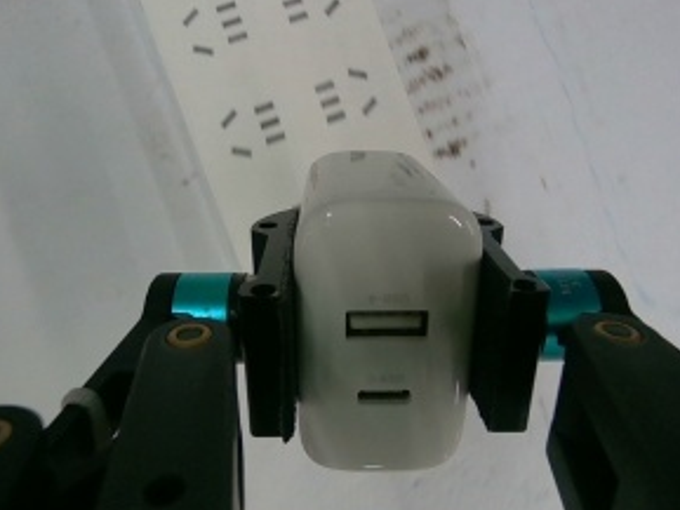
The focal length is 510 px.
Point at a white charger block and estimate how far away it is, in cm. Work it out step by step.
Pixel: (387, 236)
Edge pixels: (300, 311), (474, 311)
Size in the image = 474 - 300 = 174 px
Actual size ≈ 3.1 cm
Depth = focal length * actual size / size in the image = 510 * 3.1 / 174 = 9.1 cm
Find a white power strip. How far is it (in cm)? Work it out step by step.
Pixel: (271, 45)
Edge pixels: (183, 118), (384, 43)
Size in the image = sqrt((384 - 183)^2 + (118 - 43)^2) = 215 px
Actual size ≈ 8.5 cm
Depth = focal length * actual size / size in the image = 510 * 8.5 / 215 = 20.2 cm
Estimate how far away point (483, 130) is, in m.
0.237
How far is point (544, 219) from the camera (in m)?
0.239
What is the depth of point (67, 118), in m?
0.221
